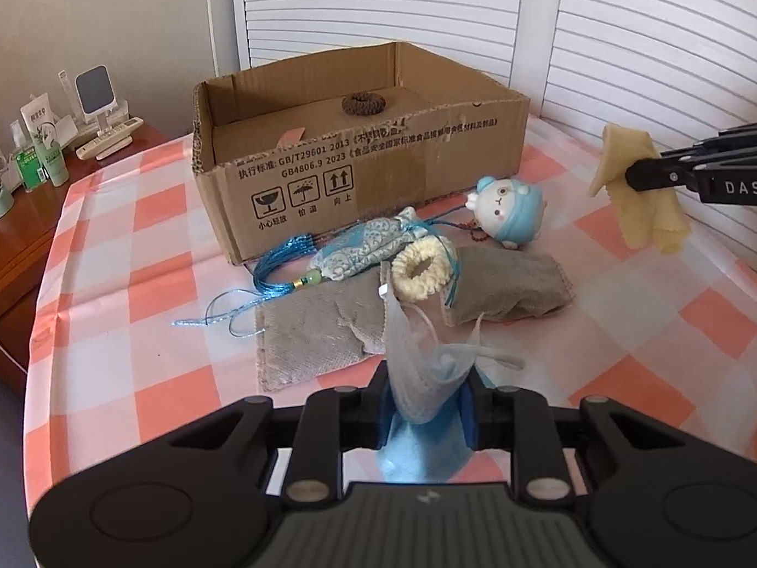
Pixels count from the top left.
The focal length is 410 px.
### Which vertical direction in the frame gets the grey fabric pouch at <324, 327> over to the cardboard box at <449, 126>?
up

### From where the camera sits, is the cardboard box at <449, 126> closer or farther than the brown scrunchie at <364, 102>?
closer

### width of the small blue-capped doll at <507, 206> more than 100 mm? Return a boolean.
false

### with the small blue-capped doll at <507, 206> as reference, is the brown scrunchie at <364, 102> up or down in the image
up

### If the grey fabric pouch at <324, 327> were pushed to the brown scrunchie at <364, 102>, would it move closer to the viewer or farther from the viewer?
farther

